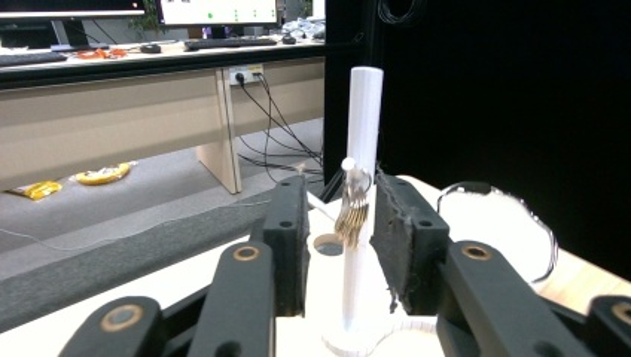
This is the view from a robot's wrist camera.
distance camera the spot at (249, 198)
Answer in centimetres.
175.6
distance camera the spot at (524, 31)
Answer in centimetres.
81.3
distance camera the spot at (424, 107)
Answer in centimetres.
111.1
distance camera the spot at (24, 316)
Answer in centimetres.
110.3
distance camera the spot at (79, 89)
Answer in centimetres.
116.2
distance camera the spot at (448, 52)
Answer in centimetres.
99.2
